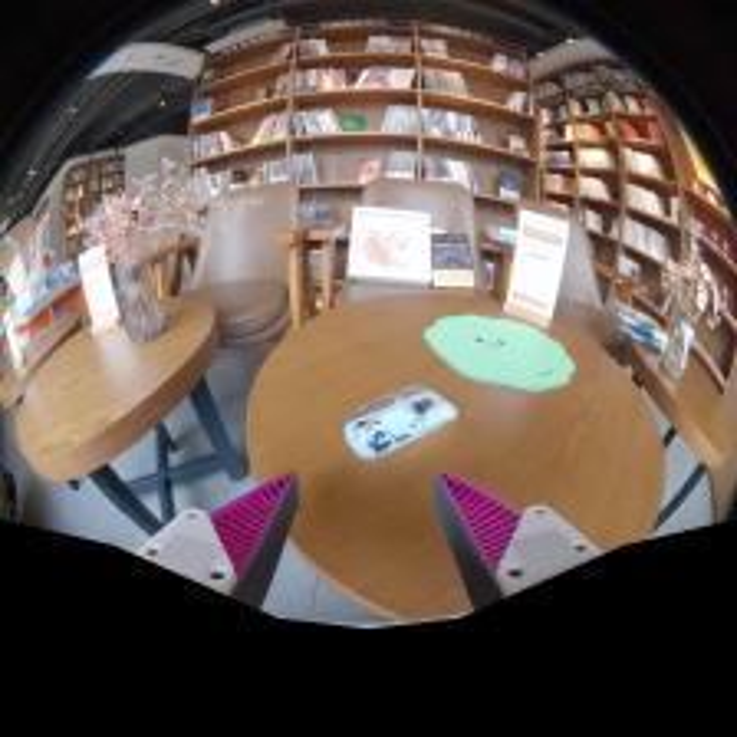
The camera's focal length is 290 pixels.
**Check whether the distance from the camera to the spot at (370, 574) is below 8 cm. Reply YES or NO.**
NO

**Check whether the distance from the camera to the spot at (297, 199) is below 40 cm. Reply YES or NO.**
NO

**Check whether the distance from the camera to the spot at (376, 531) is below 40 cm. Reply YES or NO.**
YES

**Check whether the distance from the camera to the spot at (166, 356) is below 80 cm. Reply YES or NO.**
YES

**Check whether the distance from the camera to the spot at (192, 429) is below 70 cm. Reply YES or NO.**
NO

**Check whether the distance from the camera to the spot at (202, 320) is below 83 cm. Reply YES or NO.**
YES

